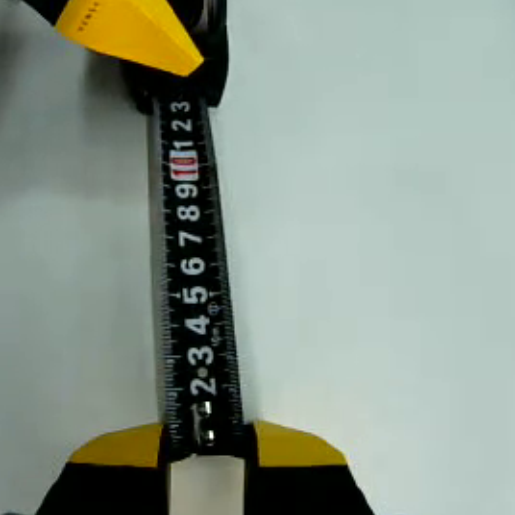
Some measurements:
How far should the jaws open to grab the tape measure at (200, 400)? 2.1 cm
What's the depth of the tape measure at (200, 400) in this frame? 11.0 cm
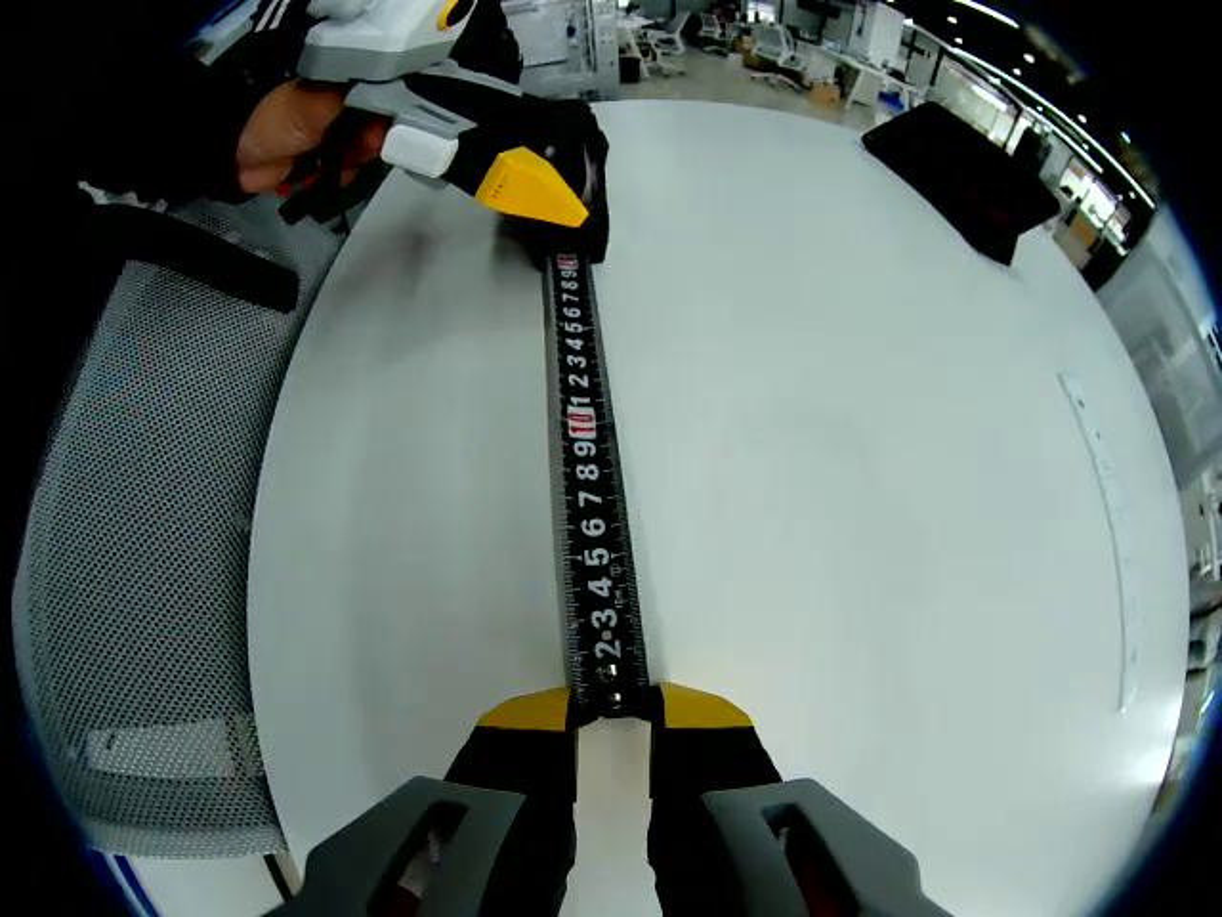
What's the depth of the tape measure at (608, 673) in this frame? 10.8 cm
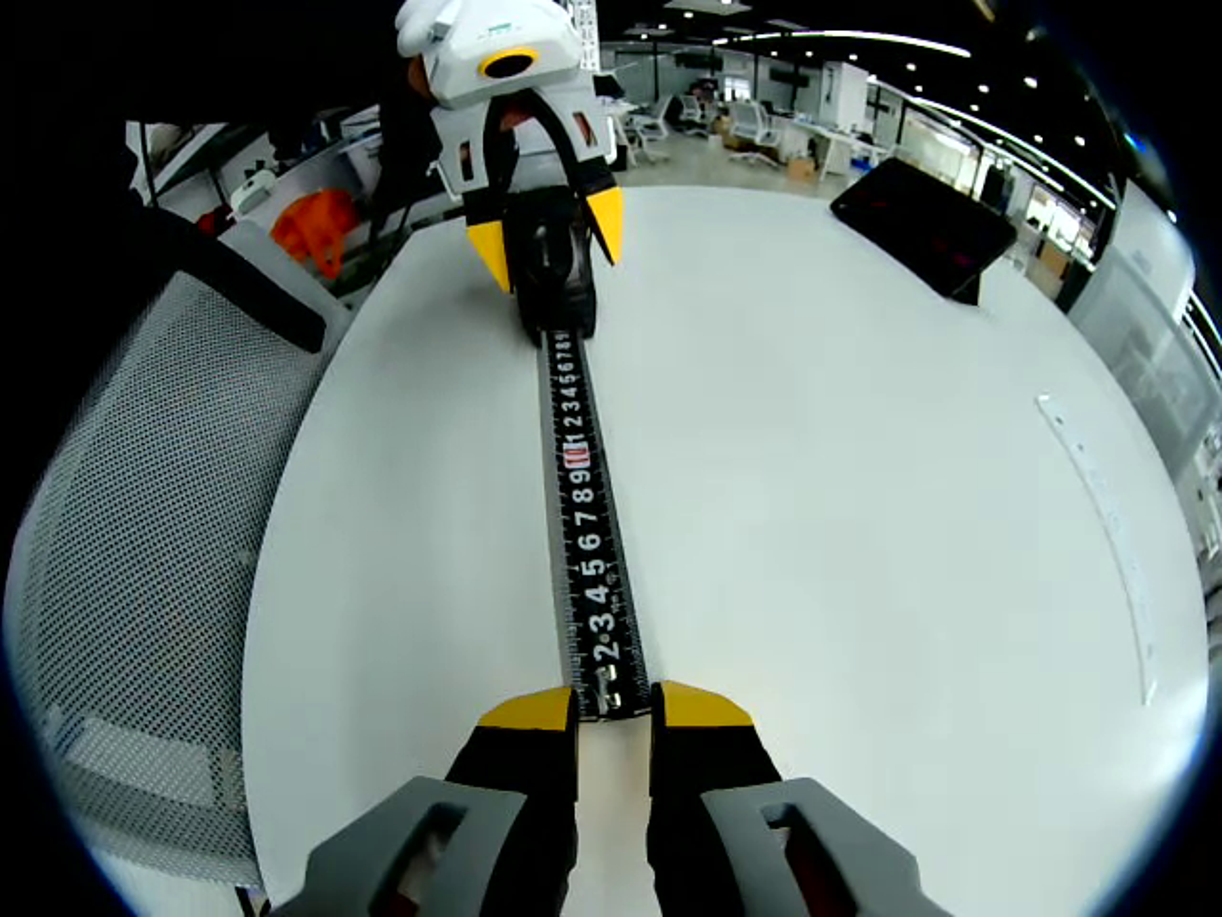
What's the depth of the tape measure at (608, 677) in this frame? 11.4 cm
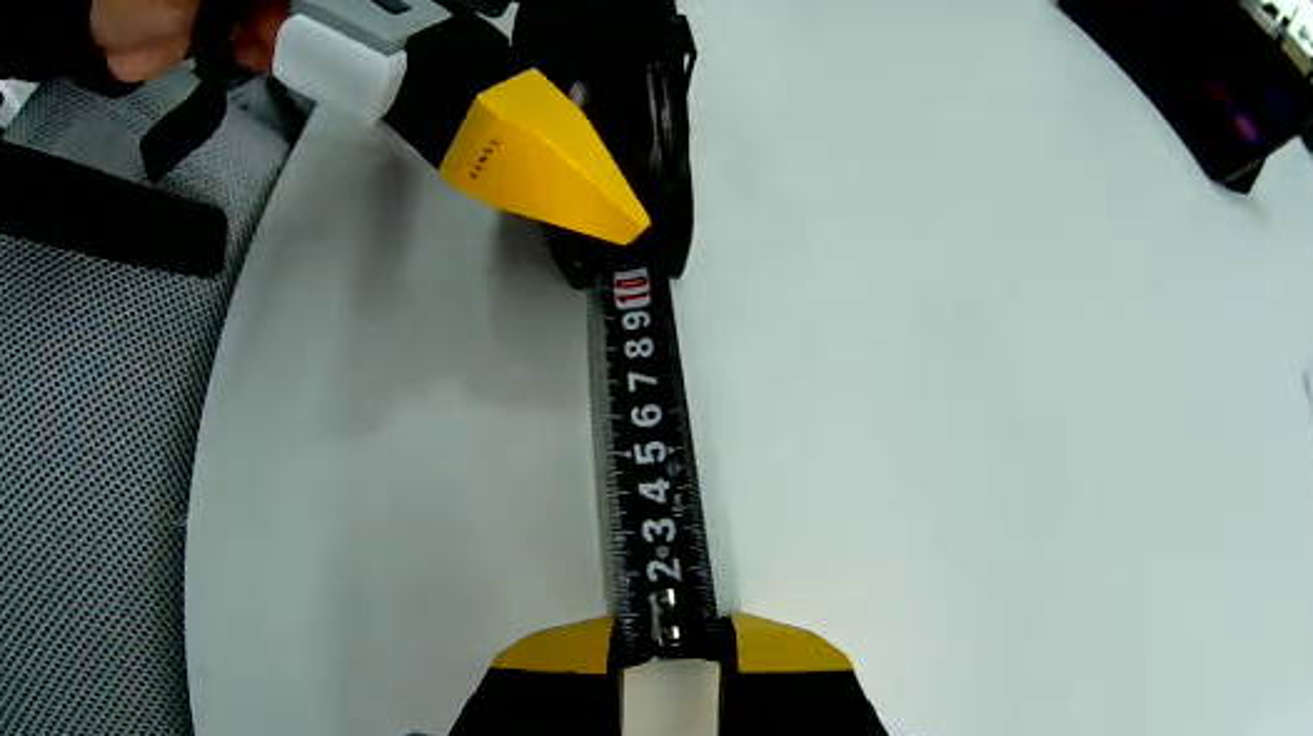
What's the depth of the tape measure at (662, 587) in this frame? 11.0 cm
